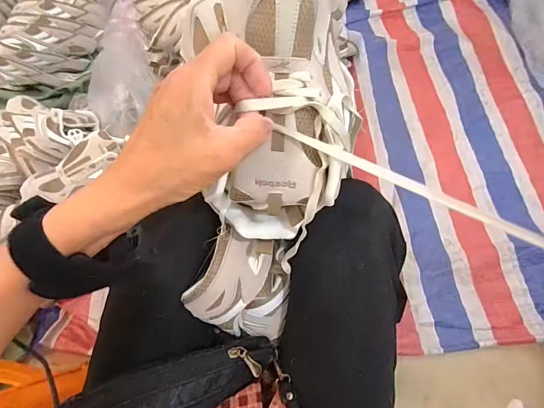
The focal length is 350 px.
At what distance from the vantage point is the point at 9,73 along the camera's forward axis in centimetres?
84.0

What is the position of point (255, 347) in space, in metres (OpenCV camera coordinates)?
(-0.018, 0.152, 0.385)

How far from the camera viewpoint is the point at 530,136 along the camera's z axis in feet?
3.106

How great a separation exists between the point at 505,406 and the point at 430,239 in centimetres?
35.8

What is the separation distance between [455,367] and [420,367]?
7.9cm

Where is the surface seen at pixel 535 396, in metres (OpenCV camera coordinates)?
(0.538, 0.390, 0.767)

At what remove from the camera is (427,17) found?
103.4cm

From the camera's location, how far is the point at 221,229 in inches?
13.69

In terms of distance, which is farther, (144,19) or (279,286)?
(144,19)

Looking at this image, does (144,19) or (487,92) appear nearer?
(144,19)

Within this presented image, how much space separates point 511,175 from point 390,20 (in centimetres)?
56.0

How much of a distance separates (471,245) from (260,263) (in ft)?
2.247

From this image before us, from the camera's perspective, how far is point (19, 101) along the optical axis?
0.777 m

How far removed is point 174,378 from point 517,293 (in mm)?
820

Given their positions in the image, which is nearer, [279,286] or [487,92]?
[279,286]

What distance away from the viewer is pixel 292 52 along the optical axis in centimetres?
25.8

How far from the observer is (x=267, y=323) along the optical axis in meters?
0.388

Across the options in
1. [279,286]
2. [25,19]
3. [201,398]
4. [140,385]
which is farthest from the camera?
[25,19]

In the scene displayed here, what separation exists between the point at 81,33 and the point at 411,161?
95.9 cm

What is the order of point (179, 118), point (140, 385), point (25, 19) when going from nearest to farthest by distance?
point (179, 118)
point (140, 385)
point (25, 19)

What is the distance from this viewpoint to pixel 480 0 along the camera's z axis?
3.372ft

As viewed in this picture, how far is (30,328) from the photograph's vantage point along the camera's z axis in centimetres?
72.4

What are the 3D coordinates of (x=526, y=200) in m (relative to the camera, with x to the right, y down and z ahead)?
(0.628, -0.013, 0.886)
